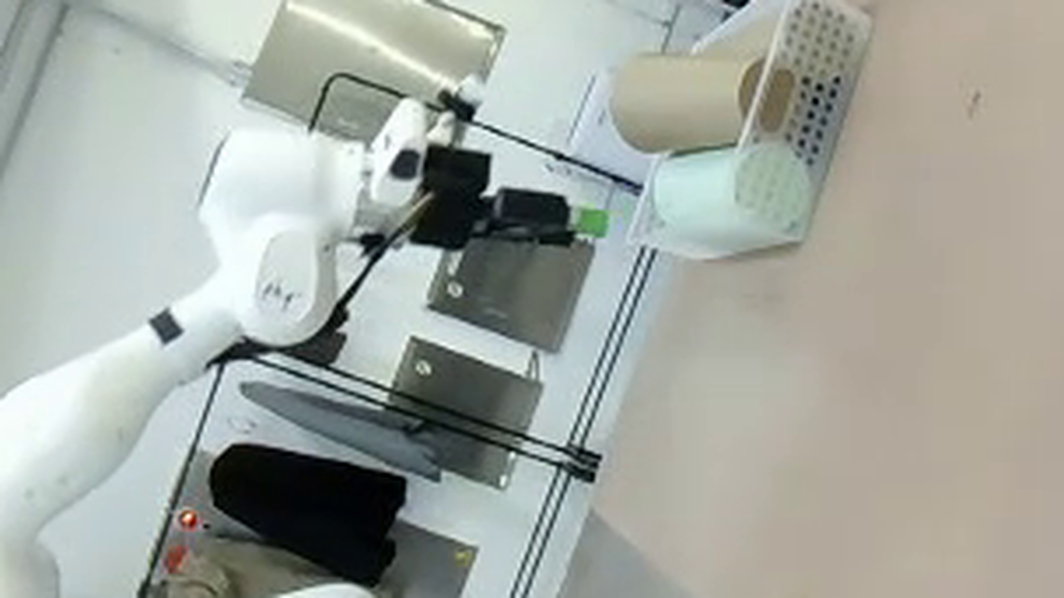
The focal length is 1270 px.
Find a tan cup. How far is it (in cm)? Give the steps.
Position in the image: (673, 103)
Opposite edges: (701, 57), (701, 148)
Span in pixels = 148 − 57 = 91 px
Physical span ≈ 7.2 cm
Depth = focal length × physical span / span in pixels = 1270 × 7.2 / 91 = 100.5 cm
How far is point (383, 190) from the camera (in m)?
1.040
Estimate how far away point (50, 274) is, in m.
4.233
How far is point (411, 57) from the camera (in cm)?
445.0
